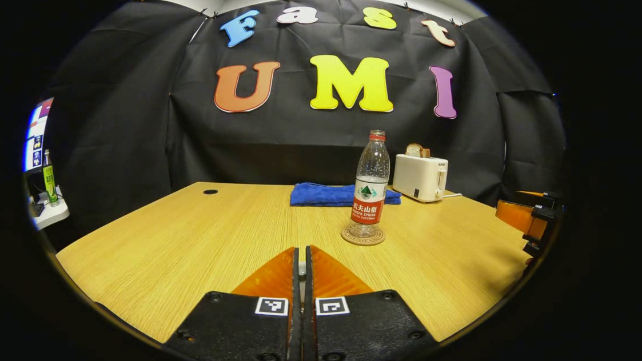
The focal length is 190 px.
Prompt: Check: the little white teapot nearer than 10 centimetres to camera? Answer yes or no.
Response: I don't see any little white teapot in this image.

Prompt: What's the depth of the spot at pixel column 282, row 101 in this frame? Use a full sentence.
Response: The depth of the spot at pixel column 282, row 101 is 58.9 centimetres.

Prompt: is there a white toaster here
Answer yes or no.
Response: Yes.

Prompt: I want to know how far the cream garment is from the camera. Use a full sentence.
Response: I don't see a cream garment.

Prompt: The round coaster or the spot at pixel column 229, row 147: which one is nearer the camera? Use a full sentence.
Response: Of the round coaster and the spot at pixel column 229, row 147, the one in front from the camera's view is the round coaster.

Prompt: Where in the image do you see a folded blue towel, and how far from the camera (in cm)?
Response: column 339, row 194, 49.2 centimetres

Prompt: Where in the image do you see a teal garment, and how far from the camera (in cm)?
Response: I can't tell, because I don't see any teal garment.

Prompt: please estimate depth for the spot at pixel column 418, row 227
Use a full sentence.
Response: The camera is separated from the spot at pixel column 418, row 227 by 34.0 centimetres.

